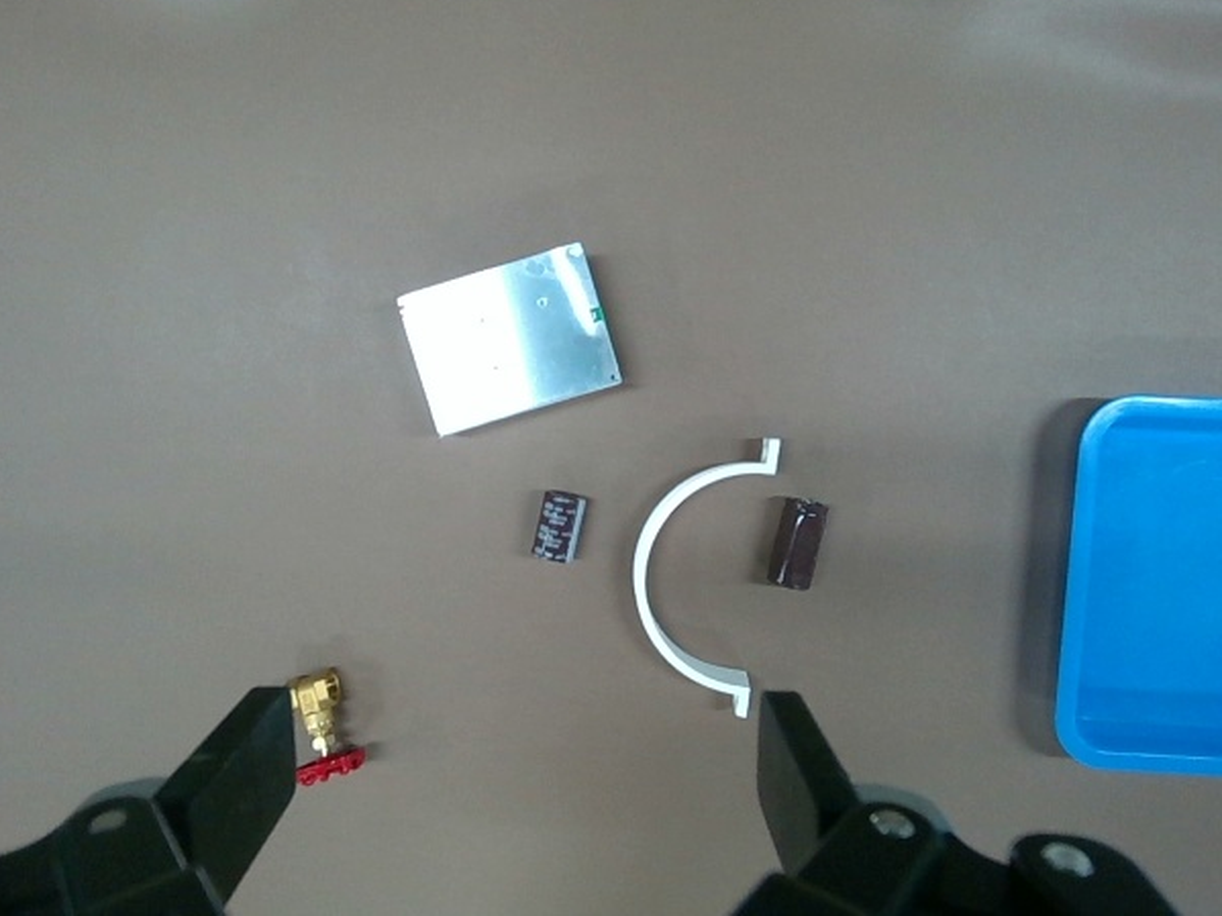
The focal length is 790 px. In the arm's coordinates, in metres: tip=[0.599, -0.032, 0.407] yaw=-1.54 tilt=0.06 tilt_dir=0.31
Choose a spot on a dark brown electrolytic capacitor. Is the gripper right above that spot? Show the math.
Dark brown electrolytic capacitor: at (802, 523)
Going straight down, the gripper lands at: (571, 509)
Offset right in the image ≈ 0.160 m
Offset up in the image ≈ -0.012 m
Image right, in the arm's axes = (cos(yaw), sin(yaw)) = (cos(-1.54), sin(-1.54)) = (0.031, -1.000)
Image up, in the arm's axes = (-sin(yaw), cos(yaw)) = (1.000, 0.031)
Move = offset right × image right + offset up × image up = 0.160 × (0.031, -1.000) + (-0.012) × (1.000, 0.031) = (-0.007, -0.160) m
Target = tip + move = (0.599, -0.032) + (-0.007, -0.160) = (0.592, -0.192) m
Length of the move = √((-0.007)² + (-0.160)²) = 0.160 m
Lined up (within 0.02 m)? 0.160 ≥ 0.02, so no
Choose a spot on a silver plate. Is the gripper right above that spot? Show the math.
Silver plate: at (513, 335)
Going straight down, the gripper lands at: (571, 509)
Offset right in the image ≈ -0.036 m
Offset up in the image ≈ 0.119 m
Image right, in the arm's axes = (cos(yaw), sin(yaw)) = (cos(-1.54), sin(-1.54)) = (0.031, -1.000)
Image up, in the arm's axes = (-sin(yaw), cos(yaw)) = (1.000, 0.031)
Move = offset right × image right + offset up × image up = -0.036 × (0.031, -1.000) + 0.119 × (1.000, 0.031) = (0.118, 0.040) m
Target = tip + move = (0.599, -0.032) + (0.118, 0.040) = (0.717, 0.008) m
Length of the move = √(0.118² + 0.040²) = 0.125 m
Lined up (within 0.02 m)? 0.125 ≥ 0.02, so no
